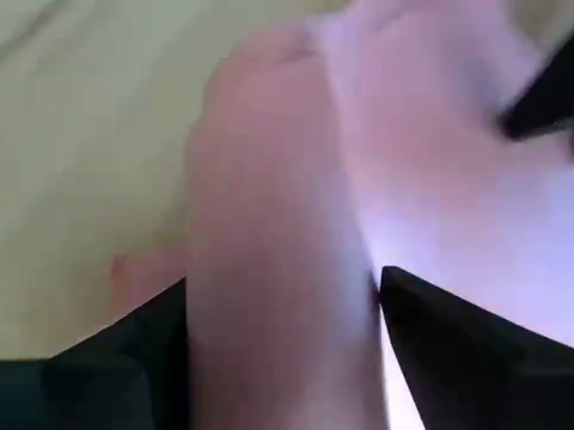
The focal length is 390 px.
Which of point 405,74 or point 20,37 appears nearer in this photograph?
point 20,37

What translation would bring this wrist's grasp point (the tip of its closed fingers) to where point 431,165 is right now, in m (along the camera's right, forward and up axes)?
(0.048, 0.035, 0.037)

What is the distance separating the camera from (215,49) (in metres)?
0.12

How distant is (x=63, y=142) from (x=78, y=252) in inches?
1.18

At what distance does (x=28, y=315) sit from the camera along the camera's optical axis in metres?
0.09

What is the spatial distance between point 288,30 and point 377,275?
0.09 meters

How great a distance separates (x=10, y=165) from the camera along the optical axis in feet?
0.31

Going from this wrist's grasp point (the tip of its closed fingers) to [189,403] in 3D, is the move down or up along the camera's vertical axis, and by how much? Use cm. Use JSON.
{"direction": "down", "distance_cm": 1.9}

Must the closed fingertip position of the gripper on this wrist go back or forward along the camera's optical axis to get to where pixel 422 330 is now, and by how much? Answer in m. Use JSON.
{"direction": "back", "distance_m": 0.025}

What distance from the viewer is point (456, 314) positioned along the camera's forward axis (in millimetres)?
76

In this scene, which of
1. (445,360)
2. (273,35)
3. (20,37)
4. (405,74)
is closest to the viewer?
(445,360)

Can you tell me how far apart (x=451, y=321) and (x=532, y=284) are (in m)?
0.10

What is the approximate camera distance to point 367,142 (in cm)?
13.7

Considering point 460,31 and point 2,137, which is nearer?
point 2,137

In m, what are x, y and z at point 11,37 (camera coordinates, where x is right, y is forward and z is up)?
(-0.074, 0.100, 0.048)

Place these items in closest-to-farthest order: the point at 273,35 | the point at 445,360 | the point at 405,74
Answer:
the point at 445,360 < the point at 273,35 < the point at 405,74

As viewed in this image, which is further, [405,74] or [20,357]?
[405,74]

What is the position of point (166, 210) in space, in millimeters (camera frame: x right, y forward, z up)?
(-34, 107, 1)

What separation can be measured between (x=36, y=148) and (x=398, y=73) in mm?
122

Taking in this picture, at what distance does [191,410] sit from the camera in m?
0.08

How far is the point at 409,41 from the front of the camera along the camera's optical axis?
0.15 m

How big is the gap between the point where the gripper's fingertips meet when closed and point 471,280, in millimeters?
71

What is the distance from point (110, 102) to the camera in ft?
0.35

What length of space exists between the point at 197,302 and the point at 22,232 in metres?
0.05

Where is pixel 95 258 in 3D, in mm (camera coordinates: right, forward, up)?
(-51, 100, -12)

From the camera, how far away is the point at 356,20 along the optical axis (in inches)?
5.54

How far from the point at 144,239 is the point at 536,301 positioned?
144 mm
